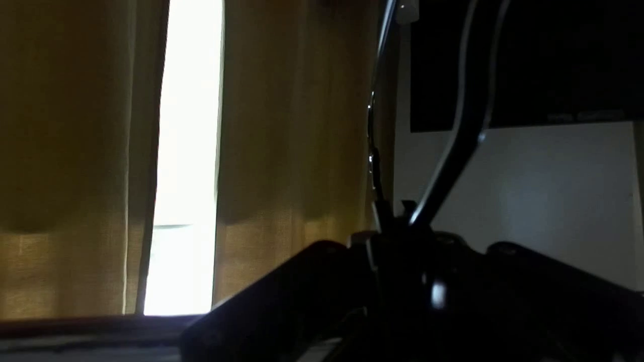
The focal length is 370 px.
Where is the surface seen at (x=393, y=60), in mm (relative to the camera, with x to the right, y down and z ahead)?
(318, -571, 1718)

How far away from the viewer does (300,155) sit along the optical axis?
1.289 meters

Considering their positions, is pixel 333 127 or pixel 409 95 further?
pixel 409 95

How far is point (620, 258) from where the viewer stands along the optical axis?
1.437 meters

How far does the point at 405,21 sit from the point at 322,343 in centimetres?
178.8

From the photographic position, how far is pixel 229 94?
1.145m

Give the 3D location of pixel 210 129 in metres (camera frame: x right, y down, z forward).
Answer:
(-0.351, -0.163, 1.134)

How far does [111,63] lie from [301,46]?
59.7cm

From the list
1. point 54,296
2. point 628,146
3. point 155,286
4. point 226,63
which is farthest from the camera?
point 628,146

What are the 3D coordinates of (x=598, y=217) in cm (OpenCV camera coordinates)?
(109.4, 14.0, 147.7)

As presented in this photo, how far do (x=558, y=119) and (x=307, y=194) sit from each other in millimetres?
1034

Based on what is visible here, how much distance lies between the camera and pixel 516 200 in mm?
1647

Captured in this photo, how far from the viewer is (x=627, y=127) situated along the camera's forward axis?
1421 mm

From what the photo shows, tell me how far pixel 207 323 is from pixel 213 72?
1.162 metres

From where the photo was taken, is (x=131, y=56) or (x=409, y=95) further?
(x=409, y=95)

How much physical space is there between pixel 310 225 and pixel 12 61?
93.9 cm

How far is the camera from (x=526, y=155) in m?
1.620

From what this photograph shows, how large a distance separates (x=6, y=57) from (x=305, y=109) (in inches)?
31.44

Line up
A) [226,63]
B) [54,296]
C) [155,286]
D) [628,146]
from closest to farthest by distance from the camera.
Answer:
[54,296] < [155,286] < [226,63] < [628,146]

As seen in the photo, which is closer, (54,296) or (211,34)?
(54,296)

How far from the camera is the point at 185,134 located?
1.084 meters

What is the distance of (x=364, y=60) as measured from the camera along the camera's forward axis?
1.476 m

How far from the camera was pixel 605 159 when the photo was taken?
1463mm
